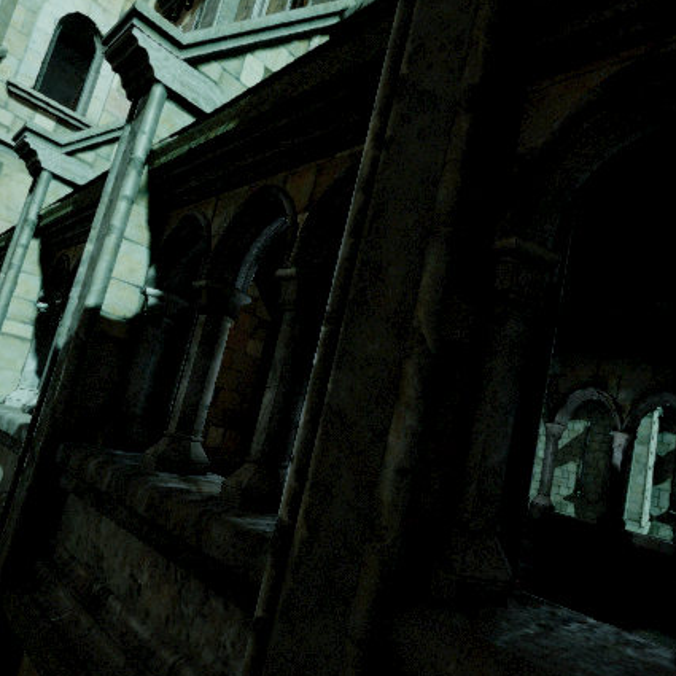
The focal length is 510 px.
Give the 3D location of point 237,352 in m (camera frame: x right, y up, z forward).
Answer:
(-2.29, -0.39, 12.37)

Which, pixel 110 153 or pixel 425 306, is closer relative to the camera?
pixel 425 306

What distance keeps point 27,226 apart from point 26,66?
4.86 meters

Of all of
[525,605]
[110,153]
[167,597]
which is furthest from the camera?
[110,153]

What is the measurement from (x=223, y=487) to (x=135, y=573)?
777 millimetres

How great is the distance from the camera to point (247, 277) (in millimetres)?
3702

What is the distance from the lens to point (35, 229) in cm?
669

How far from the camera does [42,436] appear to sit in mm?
3924

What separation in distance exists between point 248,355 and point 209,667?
10524 millimetres

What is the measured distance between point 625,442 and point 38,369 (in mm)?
7497

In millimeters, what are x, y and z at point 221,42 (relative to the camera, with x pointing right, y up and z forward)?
(-945, 2481, 4595)

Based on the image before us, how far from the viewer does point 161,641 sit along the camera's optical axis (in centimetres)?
247

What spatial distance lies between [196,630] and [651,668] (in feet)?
6.19

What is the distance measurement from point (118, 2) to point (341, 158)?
34.3ft

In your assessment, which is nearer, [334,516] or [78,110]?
[334,516]

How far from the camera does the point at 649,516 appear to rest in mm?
15136

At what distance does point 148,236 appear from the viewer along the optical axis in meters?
4.30

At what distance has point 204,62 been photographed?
461cm

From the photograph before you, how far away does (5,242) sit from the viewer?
8075 mm

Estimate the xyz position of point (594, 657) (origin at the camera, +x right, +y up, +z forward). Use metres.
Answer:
(0.69, -0.86, 1.26)

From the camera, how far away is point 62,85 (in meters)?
13.4

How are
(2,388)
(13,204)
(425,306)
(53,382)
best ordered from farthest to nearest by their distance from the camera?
(13,204) → (2,388) → (53,382) → (425,306)

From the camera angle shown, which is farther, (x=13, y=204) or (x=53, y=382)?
(x=13, y=204)
